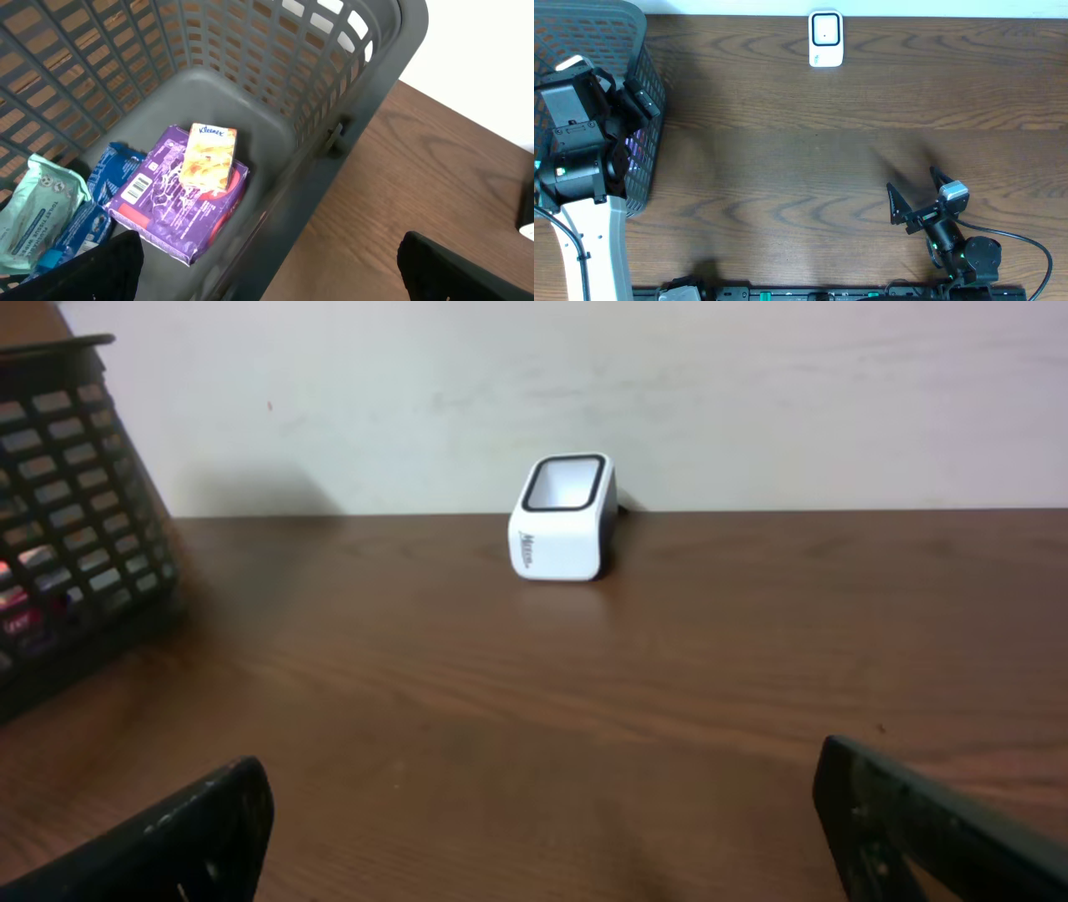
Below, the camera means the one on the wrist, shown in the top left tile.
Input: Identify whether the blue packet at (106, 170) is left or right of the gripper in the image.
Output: Left.
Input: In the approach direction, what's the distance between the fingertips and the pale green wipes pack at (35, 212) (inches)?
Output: ~6.4 inches.
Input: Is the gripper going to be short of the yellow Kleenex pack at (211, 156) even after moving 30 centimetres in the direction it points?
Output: No.
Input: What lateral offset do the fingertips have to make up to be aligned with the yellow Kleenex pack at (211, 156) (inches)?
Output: 2.6 inches left.
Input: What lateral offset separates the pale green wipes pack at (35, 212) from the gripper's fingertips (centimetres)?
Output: 25.5 centimetres left.
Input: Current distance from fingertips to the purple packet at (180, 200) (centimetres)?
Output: ~23.6 centimetres.
